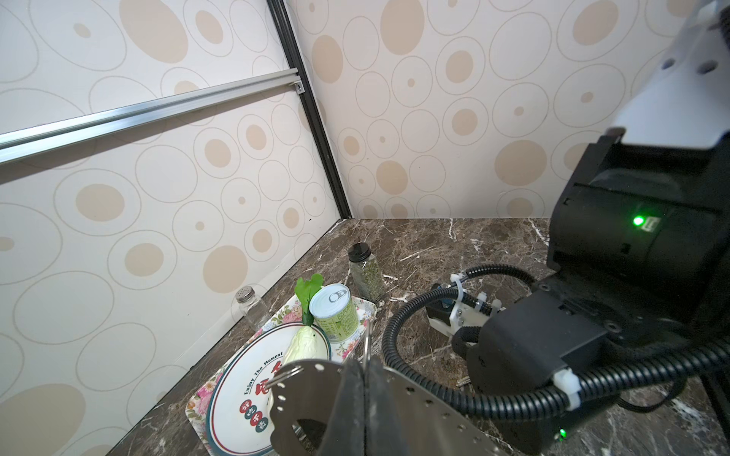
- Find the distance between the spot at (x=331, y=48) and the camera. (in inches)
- 26.7 in
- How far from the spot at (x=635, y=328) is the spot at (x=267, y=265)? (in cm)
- 68.8 cm
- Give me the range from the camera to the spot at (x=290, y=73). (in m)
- 0.709 m
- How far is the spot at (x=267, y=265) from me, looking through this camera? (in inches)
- 27.3 in
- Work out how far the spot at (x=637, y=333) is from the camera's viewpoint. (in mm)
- 134 mm
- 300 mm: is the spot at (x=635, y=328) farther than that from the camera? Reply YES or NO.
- NO
